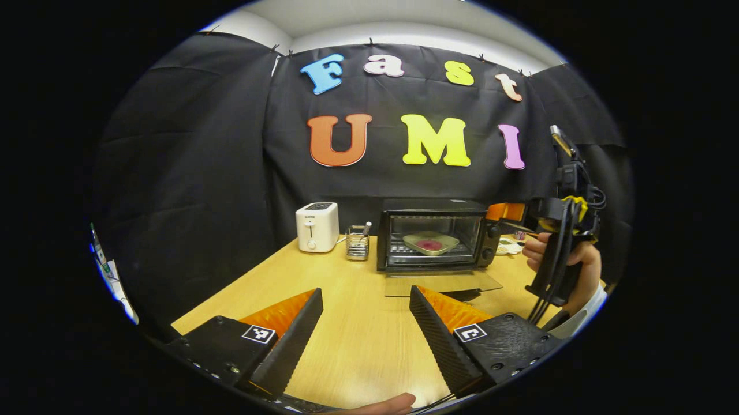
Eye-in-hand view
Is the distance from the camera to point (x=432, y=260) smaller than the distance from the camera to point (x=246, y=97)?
yep
